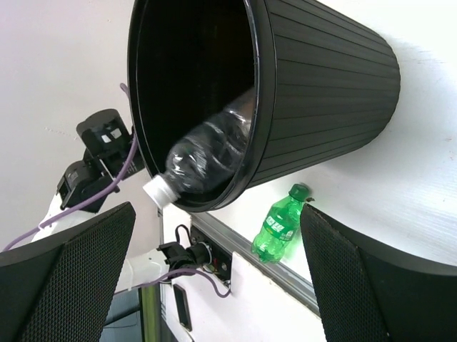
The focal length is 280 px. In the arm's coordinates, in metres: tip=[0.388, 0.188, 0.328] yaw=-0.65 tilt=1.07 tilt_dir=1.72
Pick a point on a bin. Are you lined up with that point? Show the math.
Bin: pixel (323, 73)
Spot straight below the gripper: (431, 154)
Offset right in the image ~ -0.024 m
Offset up in the image ~ 0.080 m
Image right, in the arm's axes = (cos(yaw), sin(yaw)) = (cos(-0.65), sin(-0.65)) = (0.796, -0.605)
Image up, in the arm's axes = (-sin(yaw), cos(yaw)) = (0.605, 0.796)
Move = offset right * image right + offset up * image up = -0.024 * (0.796, -0.605) + 0.080 * (0.605, 0.796) = (0.029, 0.078) m
New position = tip + move = (0.388, 0.188) + (0.029, 0.078) = (0.417, 0.266) m
Length of the move = sqrt(0.029**2 + 0.078**2) = 0.083 m
Lined up (within 0.02 m)? 0.083 >= 0.02, so no
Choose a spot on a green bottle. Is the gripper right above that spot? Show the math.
Green bottle: pixel (281, 224)
Spot straight below the gripper: (431, 154)
Offset right in the image ~ -0.187 m
Offset up in the image ~ -0.141 m
Image right, in the arm's axes = (cos(yaw), sin(yaw)) = (cos(-0.65), sin(-0.65)) = (0.796, -0.605)
Image up, in the arm's axes = (-sin(yaw), cos(yaw)) = (0.605, 0.796)
Move = offset right * image right + offset up * image up = -0.187 * (0.796, -0.605) + (-0.141) * (0.605, 0.796) = (-0.234, 0.001) m
New position = tip + move = (0.388, 0.188) + (-0.234, 0.001) = (0.154, 0.189) m
Length of the move = sqrt((-0.234)**2 + 0.001**2) = 0.234 m
Lined up (within 0.02 m)? 0.234 >= 0.02, so no
